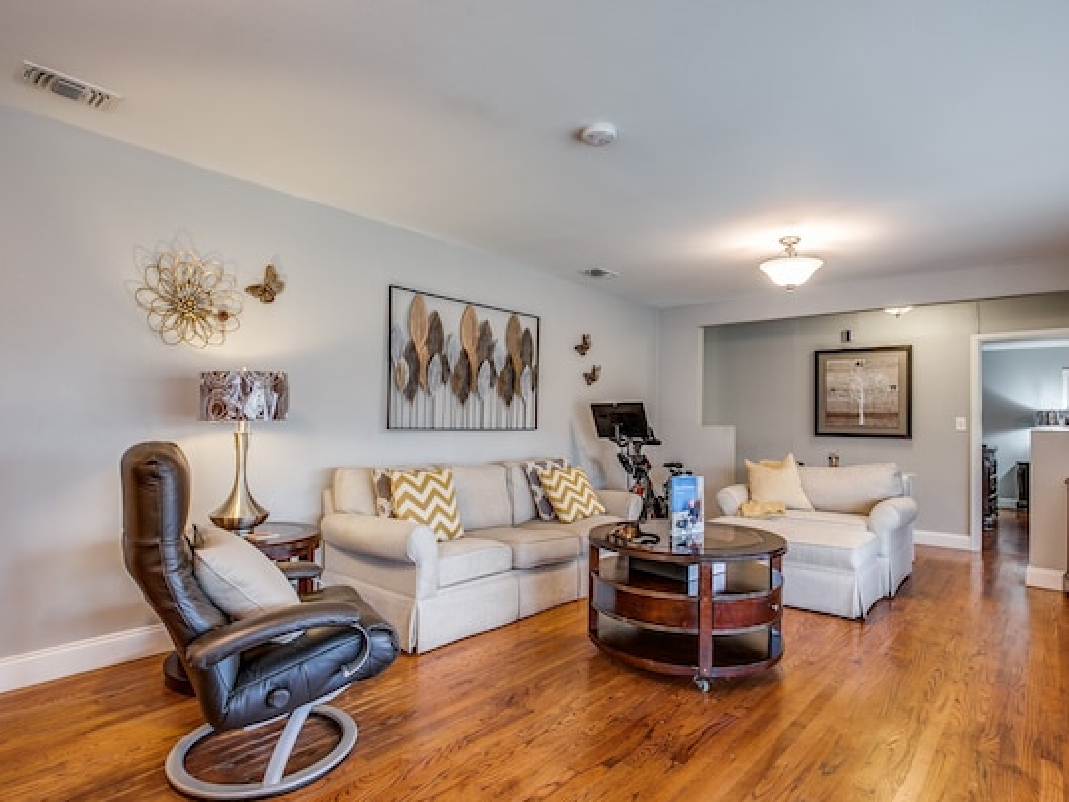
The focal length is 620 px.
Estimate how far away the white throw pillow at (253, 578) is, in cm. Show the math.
Edges: (198, 526), (281, 608)
Real span ~ 35.5 cm
Span in the image = sqrt((281 - 198)**2 + (608 - 526)**2) = 117 px
Distance = focal length * real span / span in the image = 620 * 35.5 / 117 = 188.1 cm
